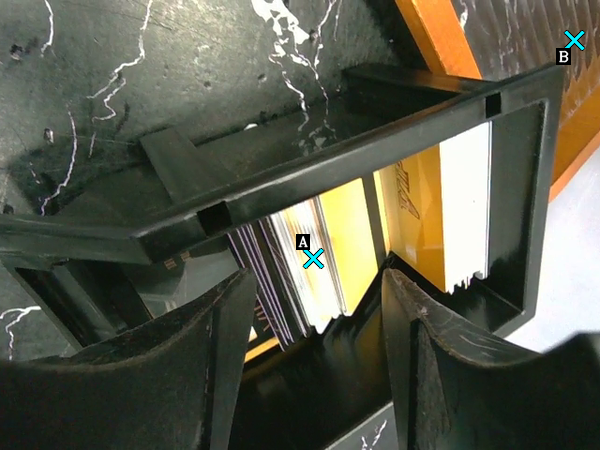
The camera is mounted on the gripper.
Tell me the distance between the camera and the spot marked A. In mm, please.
about 176 millimetres

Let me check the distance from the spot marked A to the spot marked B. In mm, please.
about 211 millimetres

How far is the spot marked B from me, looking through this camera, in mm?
about 230 millimetres

